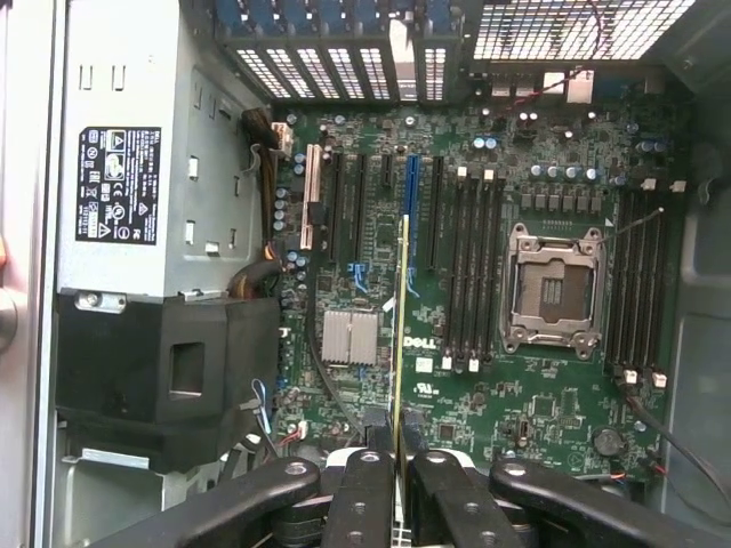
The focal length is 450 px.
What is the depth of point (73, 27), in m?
0.248
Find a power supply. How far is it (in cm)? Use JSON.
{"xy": [126, 171], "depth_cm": 24.7}
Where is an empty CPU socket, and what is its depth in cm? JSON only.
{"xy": [556, 291], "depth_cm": 35.2}
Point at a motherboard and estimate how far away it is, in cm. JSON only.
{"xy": [466, 399], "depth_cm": 36.6}
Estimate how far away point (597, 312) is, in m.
0.348
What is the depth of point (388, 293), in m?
0.374
